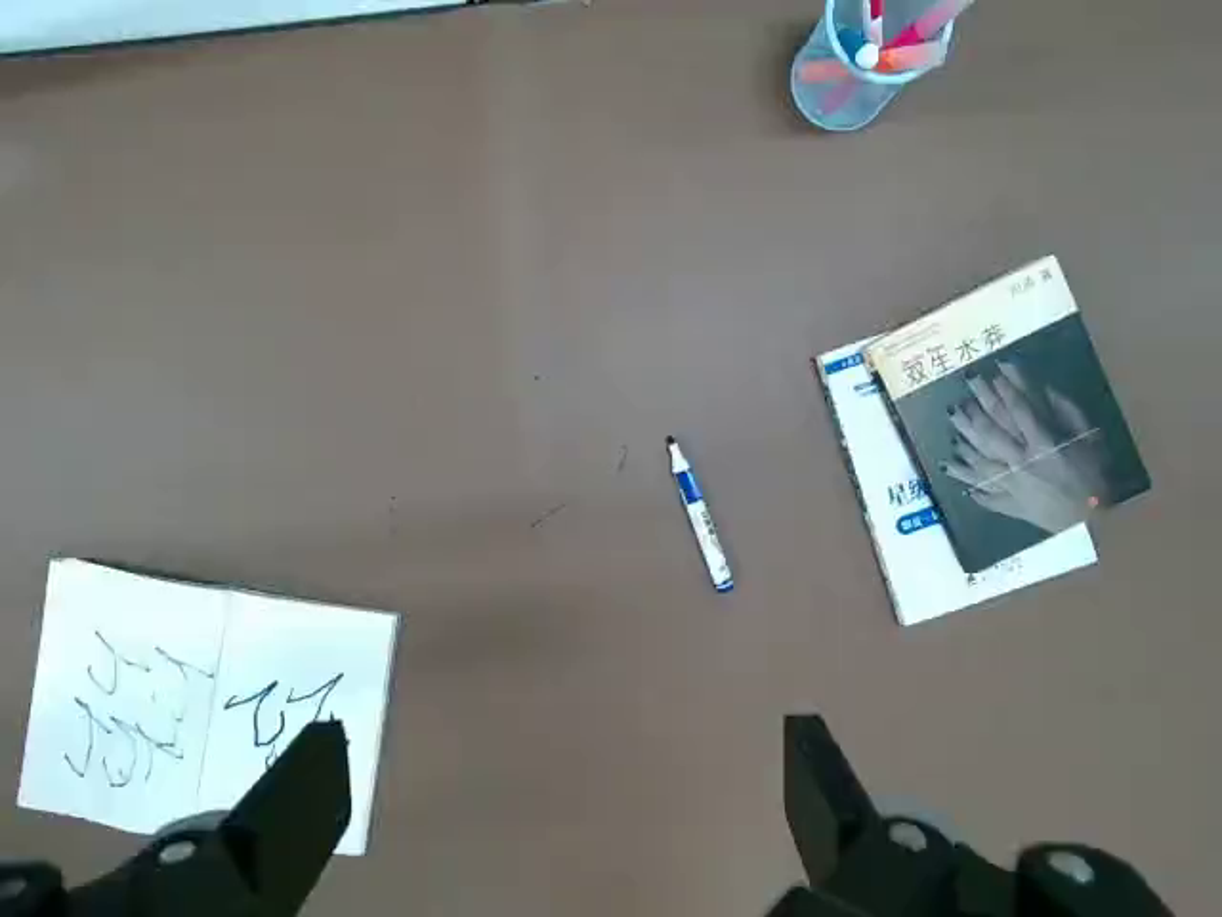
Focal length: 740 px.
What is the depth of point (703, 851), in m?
0.634
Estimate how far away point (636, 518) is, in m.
0.620
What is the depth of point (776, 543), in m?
0.622
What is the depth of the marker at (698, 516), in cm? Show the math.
True size ≈ 13.7 cm
Opposite edges: (670, 436), (726, 591)
Size in pixels = √((726 - 670)² + (591 - 436)²) = 165 px
Distance = focal length × true size / size in pixels = 740 × 13.7 / 165 = 61.4 cm
